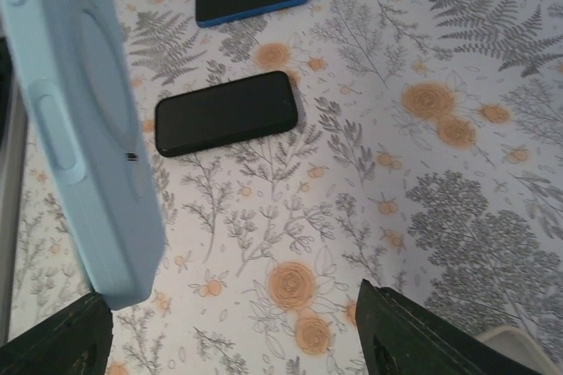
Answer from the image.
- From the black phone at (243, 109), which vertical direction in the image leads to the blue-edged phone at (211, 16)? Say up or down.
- Up.
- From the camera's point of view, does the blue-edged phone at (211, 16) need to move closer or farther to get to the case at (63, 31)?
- Closer.
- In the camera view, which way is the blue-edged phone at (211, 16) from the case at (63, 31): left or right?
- Right.
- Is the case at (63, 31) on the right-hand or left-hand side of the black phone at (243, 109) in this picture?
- Left.
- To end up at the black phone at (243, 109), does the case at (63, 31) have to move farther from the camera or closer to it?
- Farther.
